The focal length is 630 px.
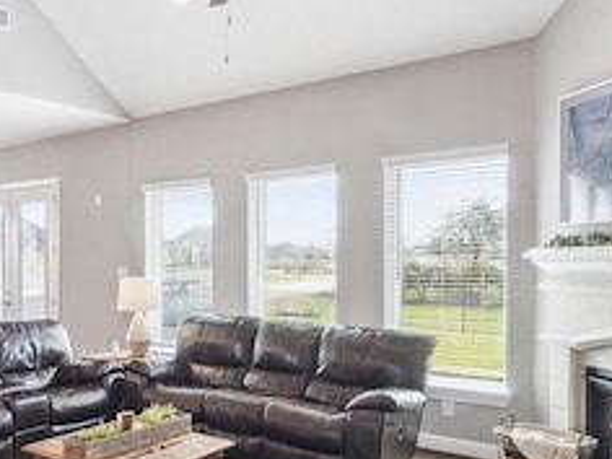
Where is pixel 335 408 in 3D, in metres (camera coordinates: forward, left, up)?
(4.40, -0.14, -1.22)

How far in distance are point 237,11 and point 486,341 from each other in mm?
3131

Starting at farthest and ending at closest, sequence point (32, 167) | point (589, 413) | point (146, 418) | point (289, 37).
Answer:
point (32, 167), point (289, 37), point (589, 413), point (146, 418)

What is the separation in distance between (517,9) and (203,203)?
10.1ft

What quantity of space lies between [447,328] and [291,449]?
170 cm

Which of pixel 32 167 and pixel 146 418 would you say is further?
pixel 32 167

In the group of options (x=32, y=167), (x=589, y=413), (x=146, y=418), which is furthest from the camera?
(x=32, y=167)

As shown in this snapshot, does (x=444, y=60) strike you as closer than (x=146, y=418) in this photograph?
No

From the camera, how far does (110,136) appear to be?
6.81 metres

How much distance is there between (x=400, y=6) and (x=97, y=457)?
3.66 m

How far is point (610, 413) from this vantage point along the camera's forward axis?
422 cm

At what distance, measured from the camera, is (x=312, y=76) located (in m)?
5.67

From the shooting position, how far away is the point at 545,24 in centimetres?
492

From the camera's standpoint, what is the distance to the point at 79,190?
23.0 feet

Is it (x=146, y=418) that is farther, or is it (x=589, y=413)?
(x=589, y=413)

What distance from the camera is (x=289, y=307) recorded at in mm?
5869

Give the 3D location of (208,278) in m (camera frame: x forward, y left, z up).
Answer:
(6.27, 1.04, -0.51)

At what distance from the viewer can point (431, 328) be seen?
17.5 feet

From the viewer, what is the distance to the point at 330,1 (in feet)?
15.8

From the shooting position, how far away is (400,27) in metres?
5.00

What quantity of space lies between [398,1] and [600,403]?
290cm

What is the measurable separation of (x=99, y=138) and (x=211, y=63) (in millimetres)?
1992

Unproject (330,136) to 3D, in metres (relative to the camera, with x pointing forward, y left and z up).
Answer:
(5.68, -0.12, 0.79)
